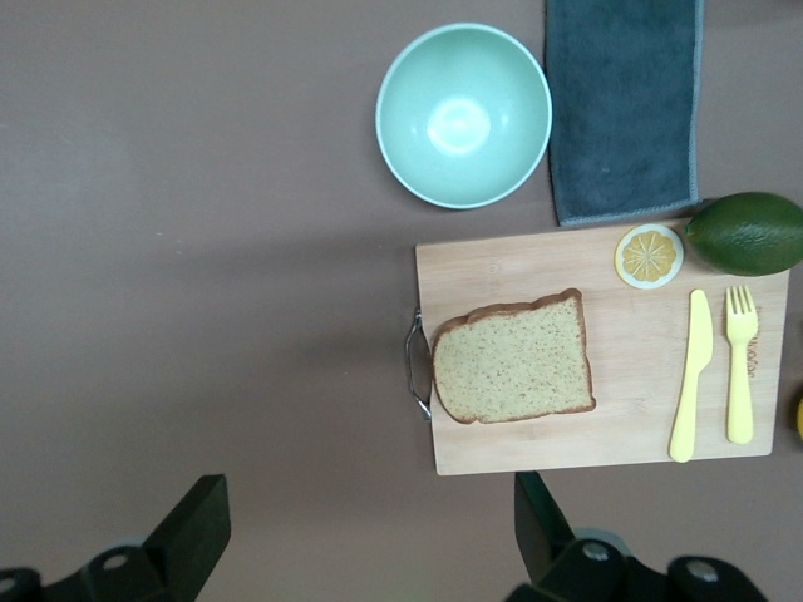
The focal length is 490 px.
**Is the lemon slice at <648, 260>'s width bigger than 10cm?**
no

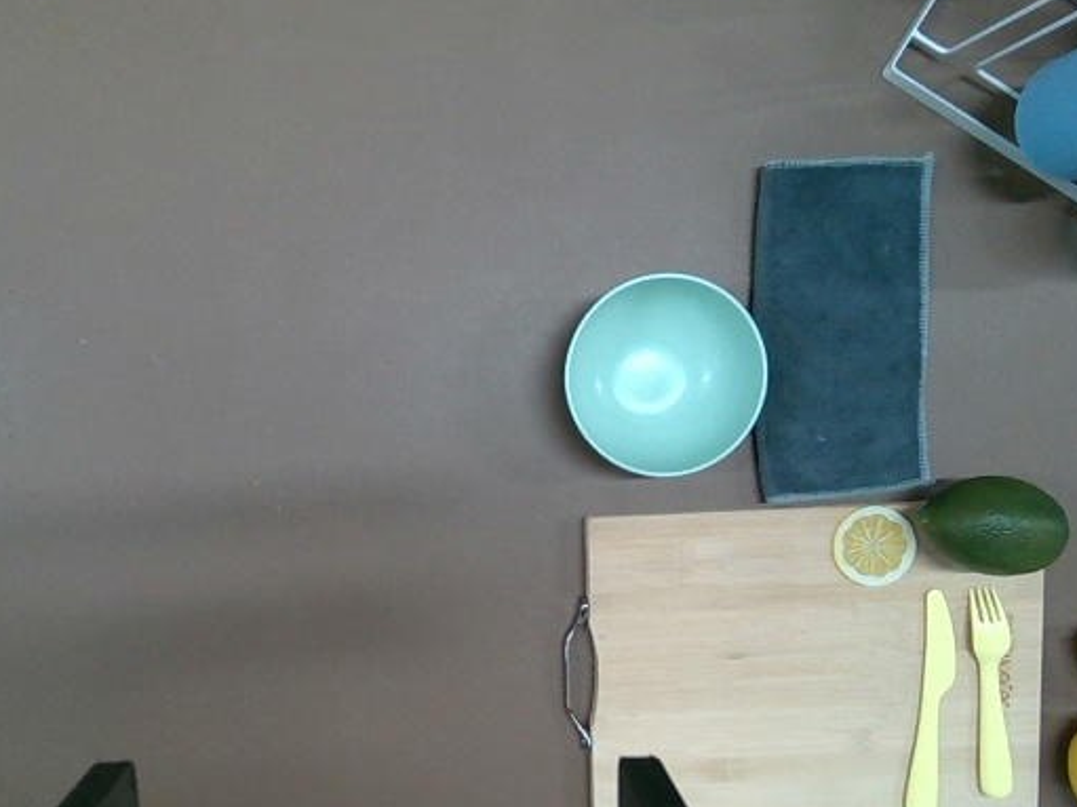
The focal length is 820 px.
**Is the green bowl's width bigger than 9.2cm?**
yes

